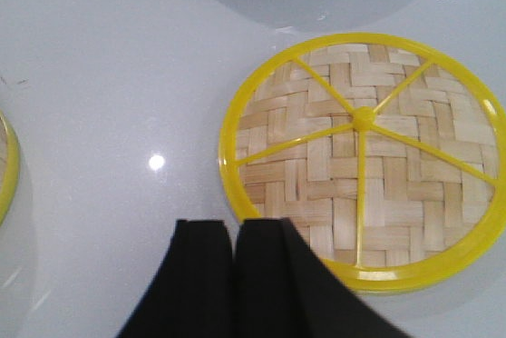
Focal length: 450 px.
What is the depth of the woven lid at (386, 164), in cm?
32.8
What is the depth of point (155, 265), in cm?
33.1
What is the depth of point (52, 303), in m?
0.327
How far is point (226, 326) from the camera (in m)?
0.077
